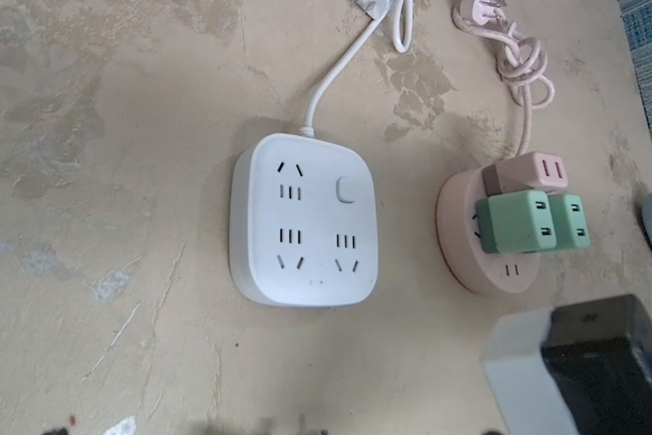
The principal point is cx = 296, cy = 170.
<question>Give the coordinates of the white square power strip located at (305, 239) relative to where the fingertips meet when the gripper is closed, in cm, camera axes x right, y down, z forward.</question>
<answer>(1.9, -0.7, 16.5)</answer>
